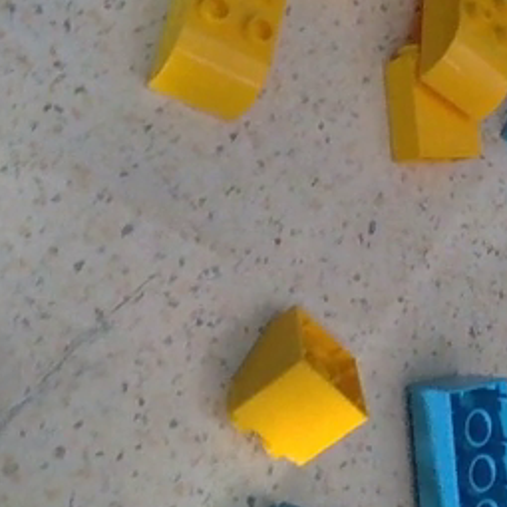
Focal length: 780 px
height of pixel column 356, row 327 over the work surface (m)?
~0.00 metres

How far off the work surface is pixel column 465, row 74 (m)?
~0.03 metres

